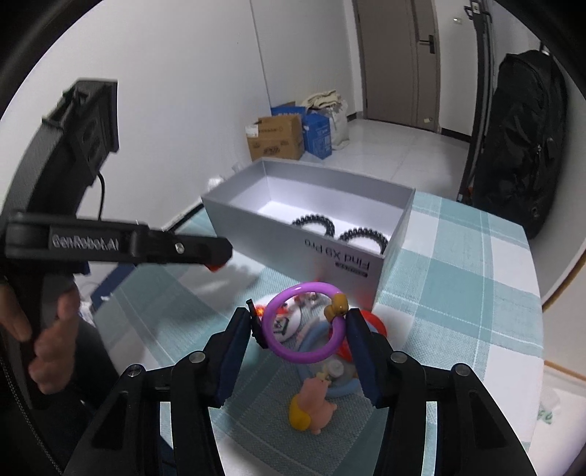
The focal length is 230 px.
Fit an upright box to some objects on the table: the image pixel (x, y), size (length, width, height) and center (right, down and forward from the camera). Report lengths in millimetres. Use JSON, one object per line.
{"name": "pink pig toy", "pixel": [309, 409], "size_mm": [33, 24, 20], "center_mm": [12, 98, 104]}

